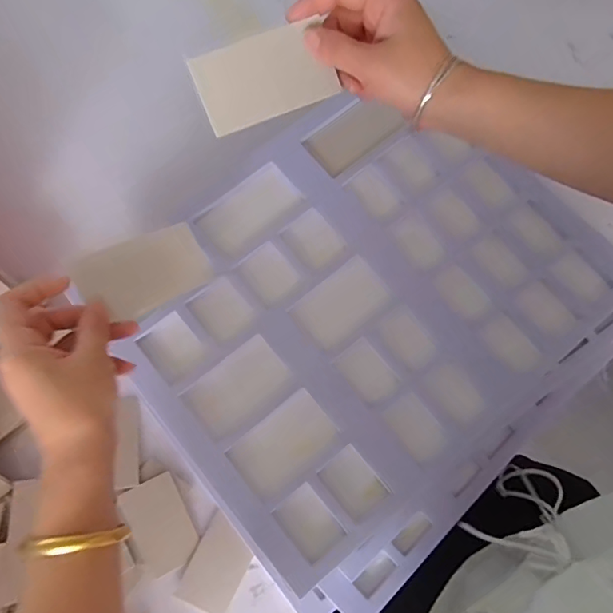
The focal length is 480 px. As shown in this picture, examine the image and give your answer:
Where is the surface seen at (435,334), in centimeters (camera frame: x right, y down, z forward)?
(12.4, 2.7, 45.3)

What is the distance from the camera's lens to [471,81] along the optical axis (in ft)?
1.057

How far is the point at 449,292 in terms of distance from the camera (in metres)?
0.463

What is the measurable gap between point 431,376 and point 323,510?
156 mm

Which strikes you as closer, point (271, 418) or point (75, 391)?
point (75, 391)

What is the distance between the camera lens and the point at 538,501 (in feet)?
1.450

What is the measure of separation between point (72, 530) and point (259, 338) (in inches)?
8.54

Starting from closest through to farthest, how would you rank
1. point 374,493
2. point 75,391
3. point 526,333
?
1. point 75,391
2. point 374,493
3. point 526,333

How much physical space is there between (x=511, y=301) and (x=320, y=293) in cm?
18.6

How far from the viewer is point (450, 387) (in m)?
0.443

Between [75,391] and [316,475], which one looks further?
[316,475]

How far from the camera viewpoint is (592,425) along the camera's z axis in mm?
535

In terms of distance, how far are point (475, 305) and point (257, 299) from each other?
210 mm

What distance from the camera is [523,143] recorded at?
33.1cm

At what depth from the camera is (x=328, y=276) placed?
465mm

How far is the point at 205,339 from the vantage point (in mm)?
449

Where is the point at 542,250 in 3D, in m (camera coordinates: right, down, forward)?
(0.230, -0.054, 0.464)

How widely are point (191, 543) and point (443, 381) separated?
292 millimetres

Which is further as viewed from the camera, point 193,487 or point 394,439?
point 193,487

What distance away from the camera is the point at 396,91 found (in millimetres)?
332

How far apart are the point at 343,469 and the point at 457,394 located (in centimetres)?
12.9

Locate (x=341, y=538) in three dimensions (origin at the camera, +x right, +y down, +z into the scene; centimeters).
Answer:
(3.1, 19.9, 40.1)

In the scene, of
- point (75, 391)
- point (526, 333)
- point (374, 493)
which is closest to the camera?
point (75, 391)
